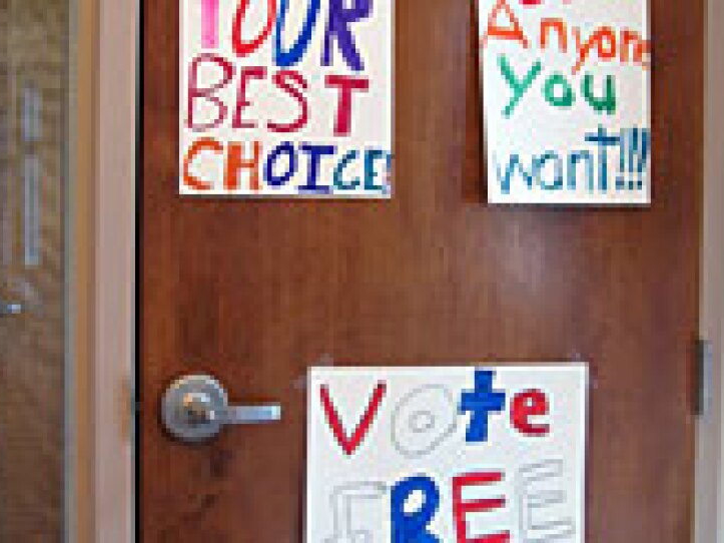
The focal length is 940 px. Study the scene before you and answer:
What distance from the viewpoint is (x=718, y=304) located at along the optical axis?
1320 millimetres

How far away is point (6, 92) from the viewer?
1.29 meters

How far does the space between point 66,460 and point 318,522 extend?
0.34 meters

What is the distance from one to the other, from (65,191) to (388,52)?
456 millimetres

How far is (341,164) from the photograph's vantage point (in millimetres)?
1228

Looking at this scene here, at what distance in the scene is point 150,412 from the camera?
3.94 feet

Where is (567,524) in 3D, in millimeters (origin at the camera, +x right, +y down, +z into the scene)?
(287, 353, 1304)

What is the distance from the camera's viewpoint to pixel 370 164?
124 centimetres

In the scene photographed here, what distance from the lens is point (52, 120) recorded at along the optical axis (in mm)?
1241

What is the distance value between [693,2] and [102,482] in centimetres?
103

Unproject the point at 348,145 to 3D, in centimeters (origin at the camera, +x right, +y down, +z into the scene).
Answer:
(-2, -16, 123)

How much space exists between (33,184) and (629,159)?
2.66ft

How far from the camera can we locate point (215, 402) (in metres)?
1.20

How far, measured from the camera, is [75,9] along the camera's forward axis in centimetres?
119

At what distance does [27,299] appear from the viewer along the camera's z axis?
50.3 inches

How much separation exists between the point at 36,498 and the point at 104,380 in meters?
0.21

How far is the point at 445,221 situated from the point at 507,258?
10 cm

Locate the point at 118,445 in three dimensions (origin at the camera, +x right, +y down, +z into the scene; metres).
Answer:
(-0.31, 0.22, 1.19)
